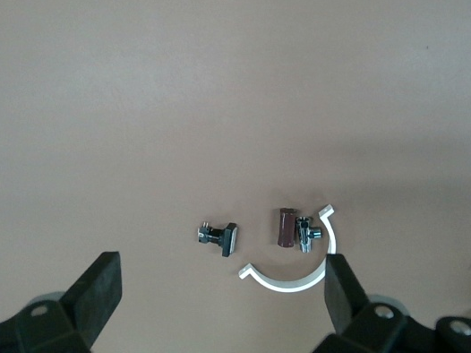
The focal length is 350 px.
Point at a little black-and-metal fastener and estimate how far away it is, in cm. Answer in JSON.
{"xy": [222, 236], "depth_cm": 58.7}
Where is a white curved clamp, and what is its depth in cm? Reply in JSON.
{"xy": [310, 280], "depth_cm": 59.3}
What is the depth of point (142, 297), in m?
0.63
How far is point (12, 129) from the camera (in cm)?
60.2
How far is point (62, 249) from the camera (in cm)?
62.3
